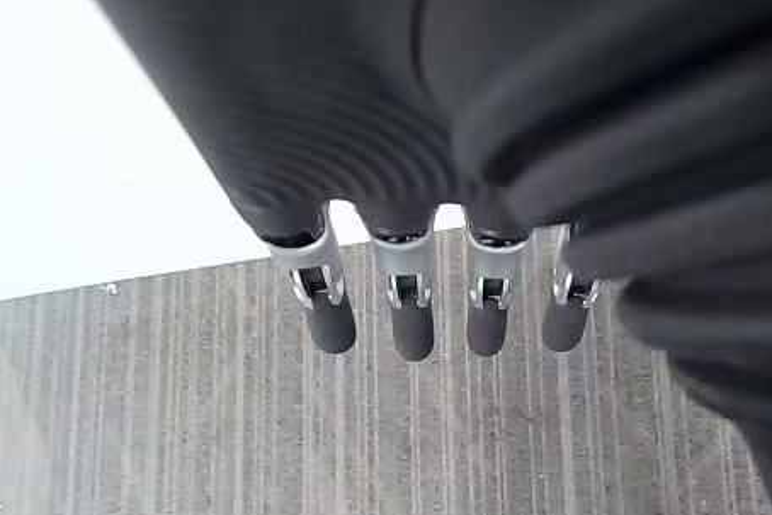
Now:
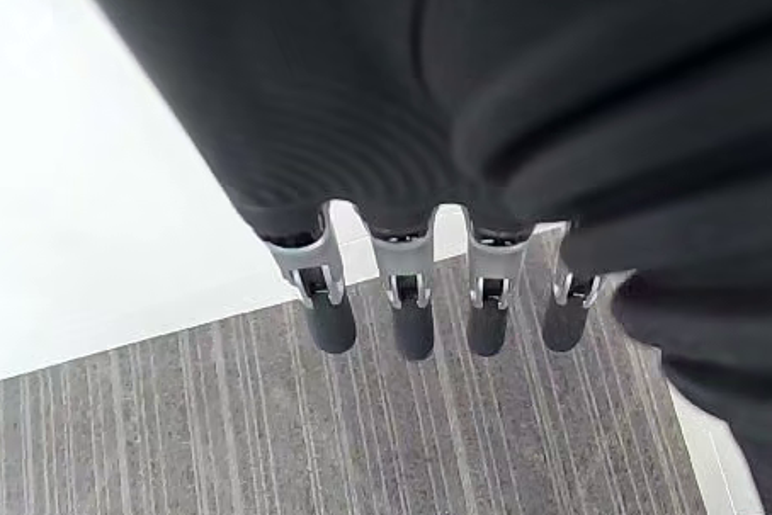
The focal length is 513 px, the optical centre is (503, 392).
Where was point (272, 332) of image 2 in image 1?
hidden
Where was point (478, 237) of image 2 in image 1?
on the gripper
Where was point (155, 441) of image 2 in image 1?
[271, 358]
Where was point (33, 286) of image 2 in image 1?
[177, 190]
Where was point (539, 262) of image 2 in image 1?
hidden
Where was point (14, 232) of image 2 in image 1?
[168, 131]
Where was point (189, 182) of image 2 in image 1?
hidden
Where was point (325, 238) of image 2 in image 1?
on the gripper
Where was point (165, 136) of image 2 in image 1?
hidden
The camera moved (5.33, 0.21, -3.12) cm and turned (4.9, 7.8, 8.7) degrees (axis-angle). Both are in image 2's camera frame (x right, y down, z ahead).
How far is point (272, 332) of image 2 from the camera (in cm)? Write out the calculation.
Same point in image 1: hidden, so can't triangulate
Depth by eye ≈ 70.5 cm
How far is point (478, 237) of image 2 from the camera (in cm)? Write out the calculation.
Same point in image 1: it moves with the camera, so can't triangulate
Depth by eye ≈ 14.3 cm
